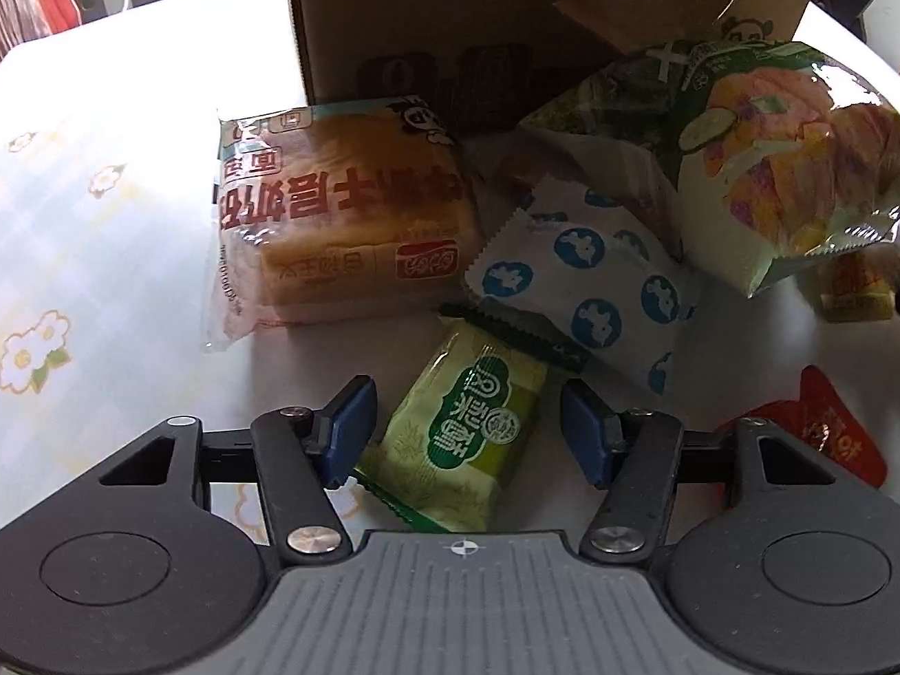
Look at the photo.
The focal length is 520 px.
In a 1x2 grid whose cells are indexed by decreasing x, which cell contains the chips bag near x=775, y=160, column 1 or column 0?
1: column 0 2: column 1
=> 1
If the chips bag near x=775, y=160 were pushed directly toward the centre of the photo, which way would it move in the image, left or right?
1: right 2: left
=> 2
Once the picture is rotated 180 degrees, which would have the smaller top-origin y pixel value, the blue-and-white packet near x=572, y=256 or the green snack packet near x=442, y=462?
1: the blue-and-white packet 2: the green snack packet
=> 2
